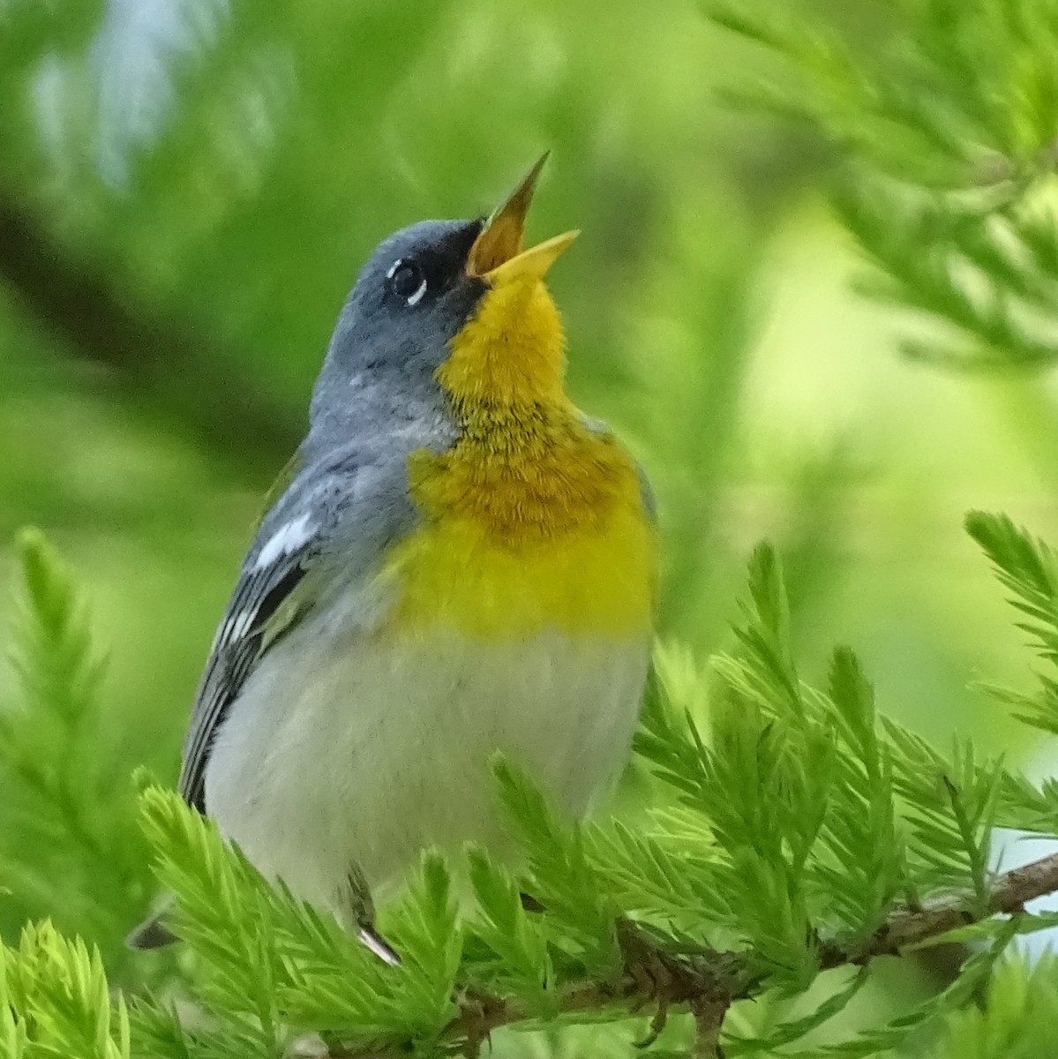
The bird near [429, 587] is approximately 4.5cm in width.
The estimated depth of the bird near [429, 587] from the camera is 24.2cm.
